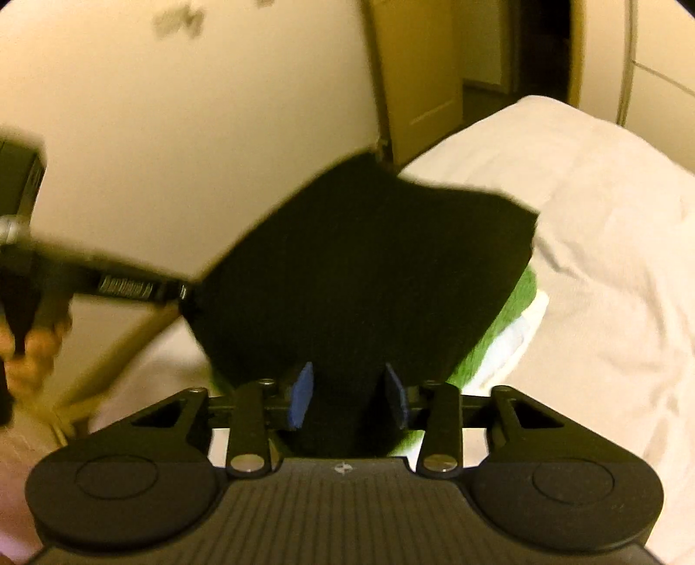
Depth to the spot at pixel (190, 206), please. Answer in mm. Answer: I'd say 1088 mm.
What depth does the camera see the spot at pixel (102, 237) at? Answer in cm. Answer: Looks like 89 cm.
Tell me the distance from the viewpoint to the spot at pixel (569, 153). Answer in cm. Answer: It's roughly 49 cm from the lens.
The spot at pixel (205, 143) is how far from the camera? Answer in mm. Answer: 987 mm or so.
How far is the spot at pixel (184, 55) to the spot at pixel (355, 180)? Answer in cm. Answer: Roughly 102 cm.
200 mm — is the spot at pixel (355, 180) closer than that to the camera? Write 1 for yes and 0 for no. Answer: 0
